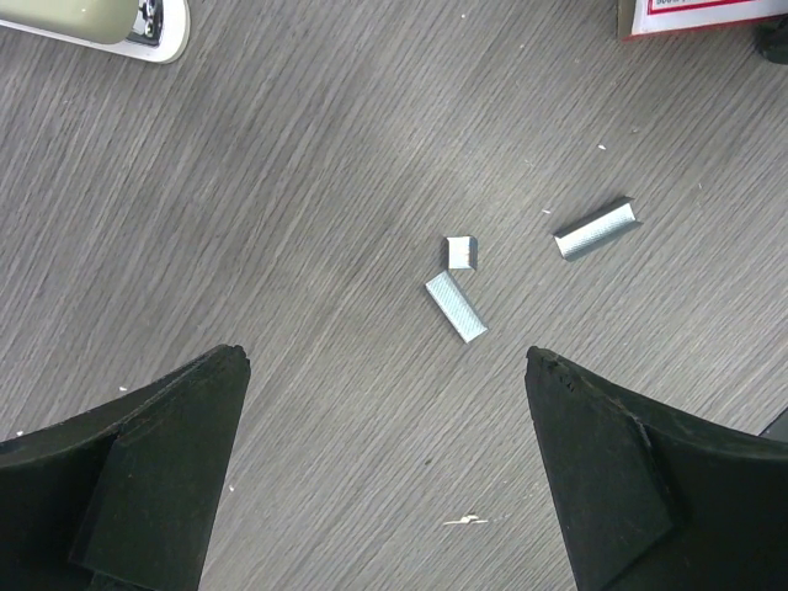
Side of the white-and-red cardboard box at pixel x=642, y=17 with respect to the end effector: left or right?

right

What advance is still needed to bring the fingertips level with the white-and-red cardboard box? (in centimeters) Round it. Number only.

11

